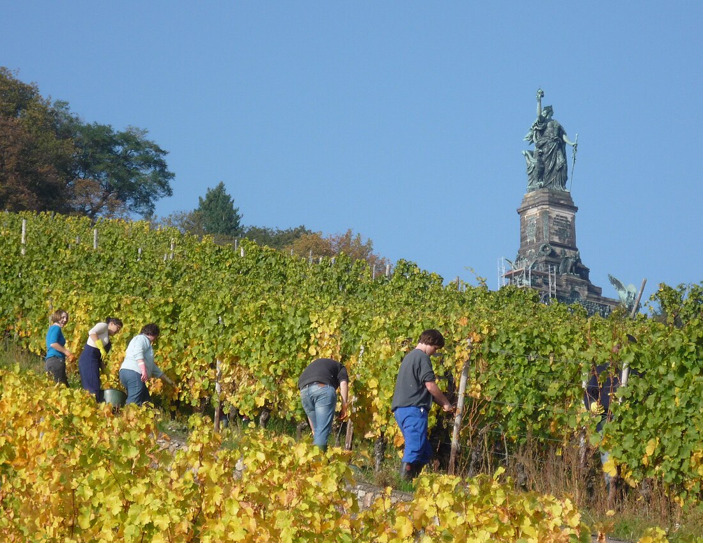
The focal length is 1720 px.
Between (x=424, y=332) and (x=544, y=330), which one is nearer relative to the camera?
(x=424, y=332)

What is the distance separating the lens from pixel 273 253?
160 ft

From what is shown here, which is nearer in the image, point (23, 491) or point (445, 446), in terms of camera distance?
point (23, 491)

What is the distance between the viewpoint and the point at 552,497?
21.1ft

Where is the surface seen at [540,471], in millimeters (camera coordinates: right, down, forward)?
(1748, 1854, 15922)

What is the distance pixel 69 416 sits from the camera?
10.2m

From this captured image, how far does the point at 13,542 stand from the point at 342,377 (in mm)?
6786

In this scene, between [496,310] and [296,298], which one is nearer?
[296,298]

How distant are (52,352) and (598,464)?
23.5ft

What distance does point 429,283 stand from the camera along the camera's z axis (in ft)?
147

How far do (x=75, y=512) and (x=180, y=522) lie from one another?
132cm

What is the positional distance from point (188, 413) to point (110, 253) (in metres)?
18.7

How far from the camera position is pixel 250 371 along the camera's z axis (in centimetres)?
2081

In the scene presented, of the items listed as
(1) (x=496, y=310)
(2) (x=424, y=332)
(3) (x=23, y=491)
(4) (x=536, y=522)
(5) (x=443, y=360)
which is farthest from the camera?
(1) (x=496, y=310)

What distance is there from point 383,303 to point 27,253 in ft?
26.4

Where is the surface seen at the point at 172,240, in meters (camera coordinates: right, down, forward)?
(-5.96, -1.03, 57.19)

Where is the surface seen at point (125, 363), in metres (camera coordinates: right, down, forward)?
(-2.30, 0.94, 17.55)

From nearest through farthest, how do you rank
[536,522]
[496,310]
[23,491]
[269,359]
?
[536,522]
[23,491]
[269,359]
[496,310]

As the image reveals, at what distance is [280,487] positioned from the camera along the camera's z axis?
7.32 m

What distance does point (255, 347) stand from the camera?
2070 centimetres

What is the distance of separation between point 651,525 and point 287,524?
754cm

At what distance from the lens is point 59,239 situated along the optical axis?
1709 inches

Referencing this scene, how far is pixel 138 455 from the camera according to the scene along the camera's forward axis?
27.1 ft
